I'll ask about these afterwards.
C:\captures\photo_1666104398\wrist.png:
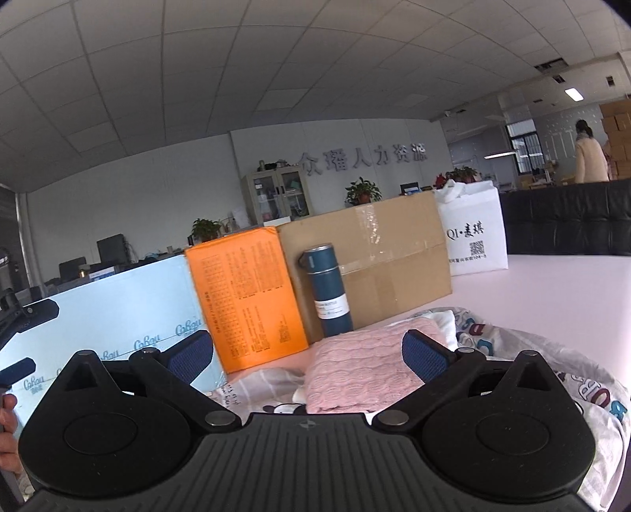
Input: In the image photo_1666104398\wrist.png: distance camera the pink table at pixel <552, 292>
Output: The pink table at pixel <552, 292> sits about 1.6 ft away.
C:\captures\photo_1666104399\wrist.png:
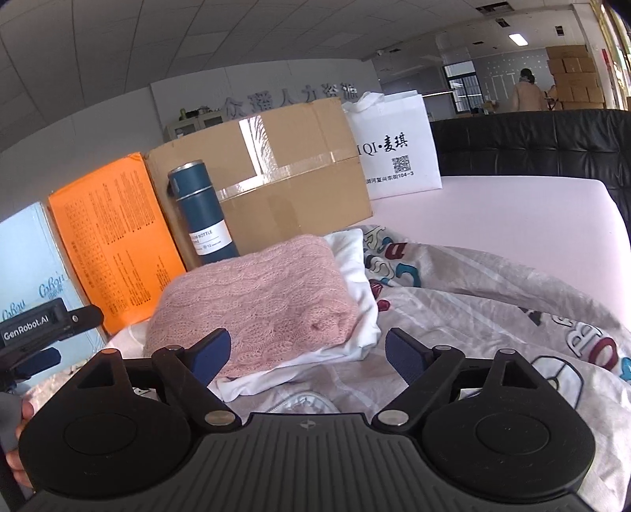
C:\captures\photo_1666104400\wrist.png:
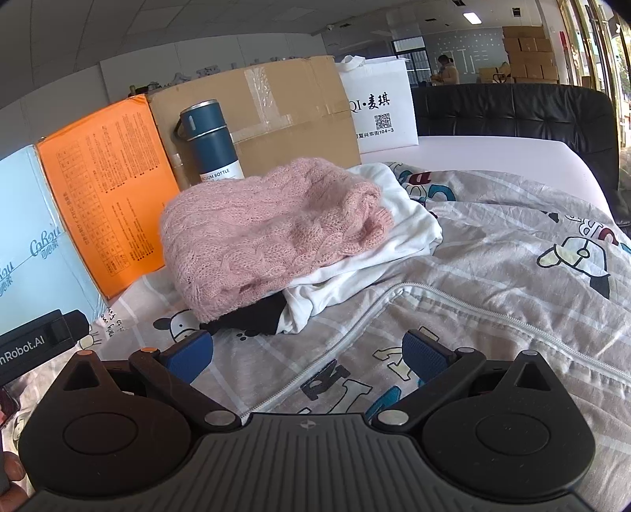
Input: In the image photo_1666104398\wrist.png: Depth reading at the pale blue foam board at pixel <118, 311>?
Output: Its depth is about 1.4 ft.
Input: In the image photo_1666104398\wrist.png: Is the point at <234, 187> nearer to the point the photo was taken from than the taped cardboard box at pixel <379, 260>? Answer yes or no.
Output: No
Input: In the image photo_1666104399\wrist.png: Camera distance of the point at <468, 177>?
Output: About 2.4 ft from the camera.
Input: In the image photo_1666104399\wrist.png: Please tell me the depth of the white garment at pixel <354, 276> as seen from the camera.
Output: Roughly 0.9 ft.
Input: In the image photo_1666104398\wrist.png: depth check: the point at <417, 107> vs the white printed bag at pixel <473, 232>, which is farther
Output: The point at <417, 107> is farther.
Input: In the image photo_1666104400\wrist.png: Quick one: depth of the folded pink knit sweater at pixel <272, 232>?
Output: Somewhere near 0.8 ft.
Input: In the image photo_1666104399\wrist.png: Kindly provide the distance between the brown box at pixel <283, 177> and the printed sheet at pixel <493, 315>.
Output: roughly 1.5 ft
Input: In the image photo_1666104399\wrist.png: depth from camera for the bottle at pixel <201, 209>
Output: Looks like 1.4 ft.
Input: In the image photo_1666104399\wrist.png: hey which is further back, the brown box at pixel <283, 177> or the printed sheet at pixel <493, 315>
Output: I'd go with the brown box.
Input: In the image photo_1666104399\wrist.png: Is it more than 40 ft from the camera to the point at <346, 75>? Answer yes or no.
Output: No
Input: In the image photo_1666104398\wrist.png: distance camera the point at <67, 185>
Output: The point at <67, 185> sits about 10.0 ft away.
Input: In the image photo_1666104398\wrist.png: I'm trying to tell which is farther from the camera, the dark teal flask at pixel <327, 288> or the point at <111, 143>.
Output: The point at <111, 143> is further away.
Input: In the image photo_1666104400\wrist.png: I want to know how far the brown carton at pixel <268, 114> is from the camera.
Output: The depth is 1.6 ft.
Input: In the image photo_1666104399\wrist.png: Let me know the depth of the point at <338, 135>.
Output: 1.9 ft from the camera.
